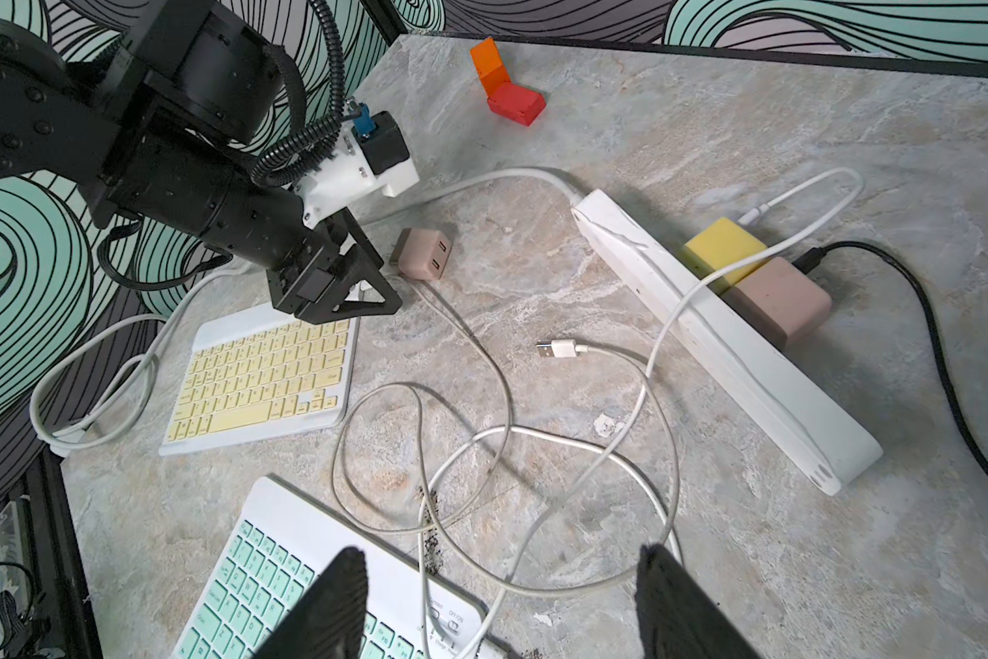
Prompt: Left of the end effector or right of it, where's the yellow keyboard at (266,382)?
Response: Left

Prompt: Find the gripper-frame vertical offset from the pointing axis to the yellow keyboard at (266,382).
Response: Down: 166 millimetres

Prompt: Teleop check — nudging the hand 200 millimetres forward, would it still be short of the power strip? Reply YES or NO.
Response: NO

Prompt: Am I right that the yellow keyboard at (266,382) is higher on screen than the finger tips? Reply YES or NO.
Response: YES

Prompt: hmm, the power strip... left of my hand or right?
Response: Right

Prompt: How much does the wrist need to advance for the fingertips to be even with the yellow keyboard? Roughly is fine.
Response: Approximately 311 millimetres

